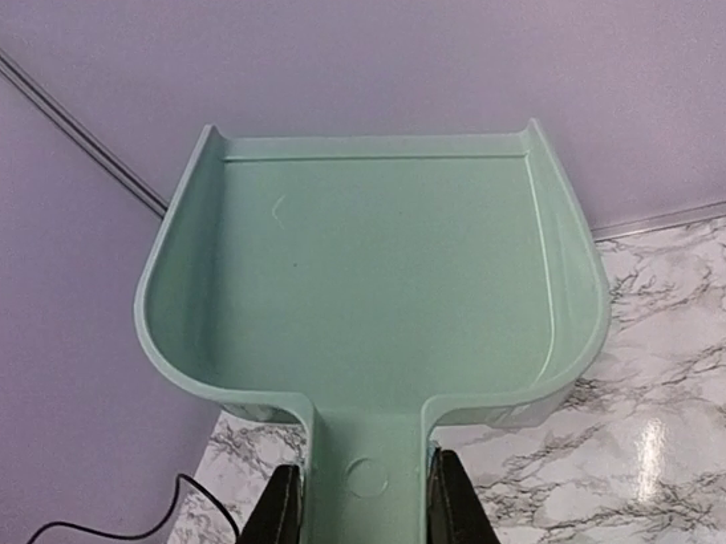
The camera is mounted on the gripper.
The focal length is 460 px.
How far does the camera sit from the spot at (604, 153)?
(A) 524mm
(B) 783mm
(A)
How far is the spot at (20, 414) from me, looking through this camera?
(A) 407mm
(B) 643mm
(B)
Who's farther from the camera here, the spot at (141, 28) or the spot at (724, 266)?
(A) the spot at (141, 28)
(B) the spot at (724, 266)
(A)
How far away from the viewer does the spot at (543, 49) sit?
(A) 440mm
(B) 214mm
(A)
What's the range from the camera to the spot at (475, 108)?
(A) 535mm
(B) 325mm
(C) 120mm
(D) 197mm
(A)
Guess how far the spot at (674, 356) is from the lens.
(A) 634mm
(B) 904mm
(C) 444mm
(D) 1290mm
(C)
